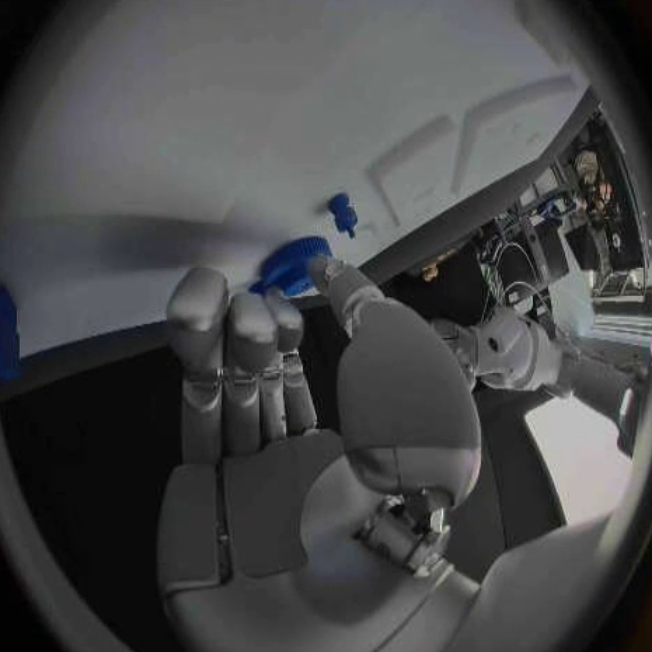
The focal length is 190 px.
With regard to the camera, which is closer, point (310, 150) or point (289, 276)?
point (310, 150)

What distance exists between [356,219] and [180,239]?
0.094 meters

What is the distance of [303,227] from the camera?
11.7cm

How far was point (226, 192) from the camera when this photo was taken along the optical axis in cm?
6.1

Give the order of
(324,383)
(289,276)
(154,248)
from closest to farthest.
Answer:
(154,248)
(289,276)
(324,383)

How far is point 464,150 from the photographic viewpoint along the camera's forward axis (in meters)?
0.086

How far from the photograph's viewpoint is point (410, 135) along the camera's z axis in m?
0.072

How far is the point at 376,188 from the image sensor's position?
108mm

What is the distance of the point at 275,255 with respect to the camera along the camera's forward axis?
5.02 inches

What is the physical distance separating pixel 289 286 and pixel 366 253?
129 millimetres

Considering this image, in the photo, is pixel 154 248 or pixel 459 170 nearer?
pixel 154 248

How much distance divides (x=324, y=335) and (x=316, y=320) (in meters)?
0.080

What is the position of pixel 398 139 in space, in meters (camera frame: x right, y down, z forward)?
(0.037, -0.074, 0.073)

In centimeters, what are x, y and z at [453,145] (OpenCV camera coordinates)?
(7.7, -8.6, 7.8)

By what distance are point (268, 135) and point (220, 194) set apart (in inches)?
1.05

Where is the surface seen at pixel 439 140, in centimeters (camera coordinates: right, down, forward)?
(6.1, -7.8, 7.1)

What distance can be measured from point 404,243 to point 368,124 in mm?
254

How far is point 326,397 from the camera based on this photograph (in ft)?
2.844

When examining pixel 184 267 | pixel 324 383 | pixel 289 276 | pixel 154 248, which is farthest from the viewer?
pixel 324 383

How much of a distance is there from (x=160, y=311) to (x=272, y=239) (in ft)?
0.314

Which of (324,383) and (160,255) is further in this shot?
(324,383)

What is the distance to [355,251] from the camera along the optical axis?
20.6 centimetres

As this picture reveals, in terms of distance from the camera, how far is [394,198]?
0.114 m
